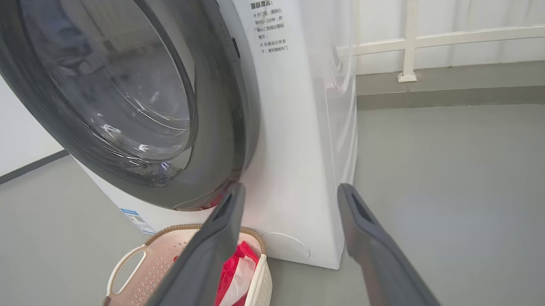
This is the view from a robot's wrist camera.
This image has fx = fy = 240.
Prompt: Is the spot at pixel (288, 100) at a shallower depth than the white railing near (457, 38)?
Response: yep

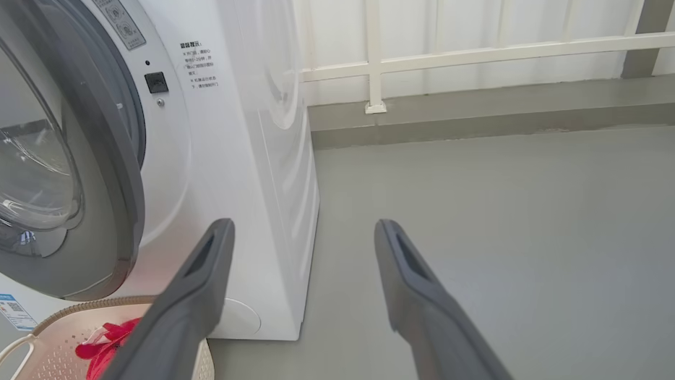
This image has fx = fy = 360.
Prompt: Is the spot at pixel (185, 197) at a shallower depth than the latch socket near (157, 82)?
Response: nope

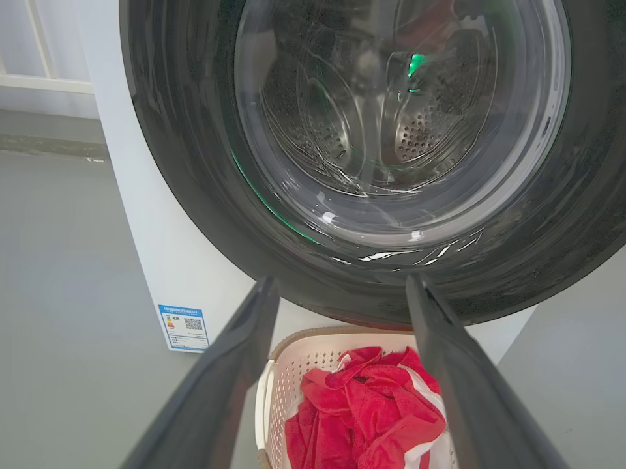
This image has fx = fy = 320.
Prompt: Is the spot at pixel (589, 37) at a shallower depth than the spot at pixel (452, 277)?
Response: yep

